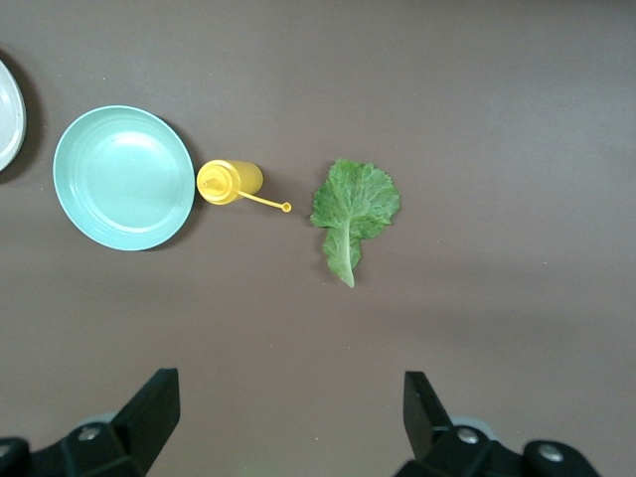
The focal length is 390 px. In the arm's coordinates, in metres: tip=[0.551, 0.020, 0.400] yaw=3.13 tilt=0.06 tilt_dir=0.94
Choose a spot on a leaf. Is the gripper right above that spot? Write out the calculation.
Leaf: pixel (356, 203)
Where the gripper would land: (320, 235)
Error right in the picture ≈ 0.050 m
Error up in the picture ≈ 0.048 m
Picture right, in the arm's axes = (cos(yaw), sin(yaw)) = (cos(3.13), sin(3.13)) = (-1.000, 0.012)
Picture up, in the arm's axes = (-sin(yaw), cos(yaw)) = (-0.012, -1.000)
Move = error right * picture right + error up * picture up = 0.050 * (-1.000, 0.012) + 0.048 * (-0.012, -1.000) = (-0.051, -0.047) m
Goal = tip + move = (0.551, 0.020) + (-0.051, -0.047) = (0.500, -0.027) m
Distance to move = sqrt((-0.051)^2 + (-0.047)^2) = 0.069 m
Lined up (within 0.02 m)? 0.069 >= 0.02, so no
